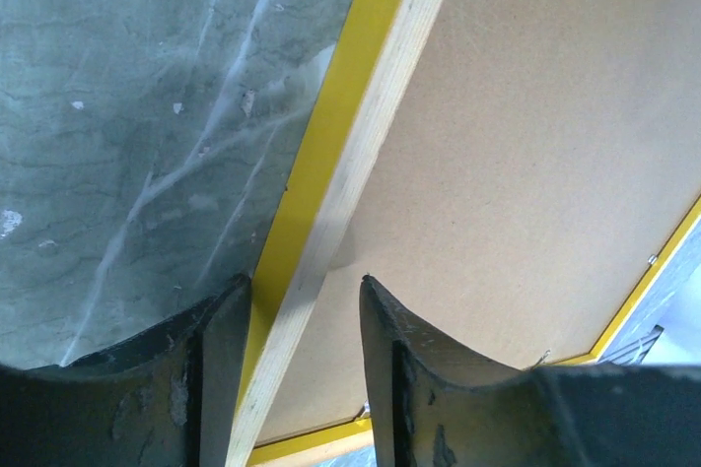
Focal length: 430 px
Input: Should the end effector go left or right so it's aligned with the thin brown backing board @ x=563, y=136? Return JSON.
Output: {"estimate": "right"}
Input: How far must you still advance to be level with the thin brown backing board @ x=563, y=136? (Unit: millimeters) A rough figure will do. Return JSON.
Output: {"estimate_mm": 88}
